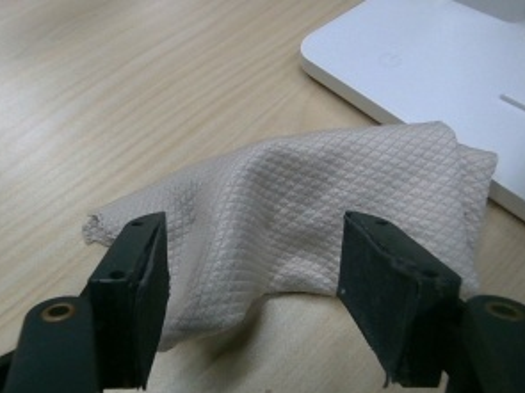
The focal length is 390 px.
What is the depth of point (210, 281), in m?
0.118
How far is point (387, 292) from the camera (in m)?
0.081
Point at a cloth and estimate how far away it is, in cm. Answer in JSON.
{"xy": [310, 205], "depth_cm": 12.3}
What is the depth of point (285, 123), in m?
0.189
